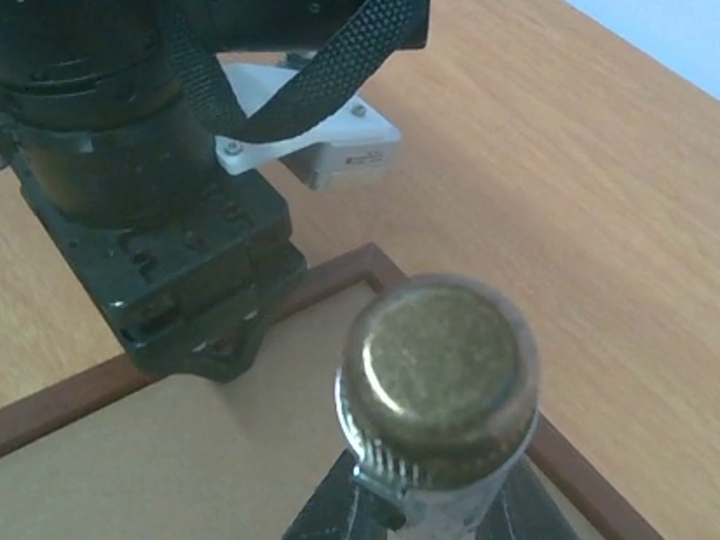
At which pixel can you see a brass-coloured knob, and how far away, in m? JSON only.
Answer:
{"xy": [438, 378], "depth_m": 0.065}

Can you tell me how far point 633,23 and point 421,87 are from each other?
0.249m

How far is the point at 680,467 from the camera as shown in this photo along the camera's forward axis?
0.312 m

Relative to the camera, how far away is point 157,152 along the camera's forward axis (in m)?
0.208

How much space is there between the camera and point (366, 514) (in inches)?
2.83

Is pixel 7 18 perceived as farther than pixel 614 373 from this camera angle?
No

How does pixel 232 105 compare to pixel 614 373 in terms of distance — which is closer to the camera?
pixel 232 105

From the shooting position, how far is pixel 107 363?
306 mm

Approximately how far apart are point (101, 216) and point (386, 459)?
0.177 metres

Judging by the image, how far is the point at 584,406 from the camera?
0.328 m

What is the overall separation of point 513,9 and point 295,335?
1.391 ft

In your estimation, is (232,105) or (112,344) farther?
(112,344)

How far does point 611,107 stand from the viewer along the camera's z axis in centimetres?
52.0

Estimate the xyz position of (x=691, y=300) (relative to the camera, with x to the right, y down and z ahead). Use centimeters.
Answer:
(19.5, 1.8, 38.8)

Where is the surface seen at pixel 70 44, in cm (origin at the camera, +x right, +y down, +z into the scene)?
(-7.1, -5.5, 17.3)

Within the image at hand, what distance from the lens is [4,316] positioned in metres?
0.320

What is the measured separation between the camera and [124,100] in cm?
19.0

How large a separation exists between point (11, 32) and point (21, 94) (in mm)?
20
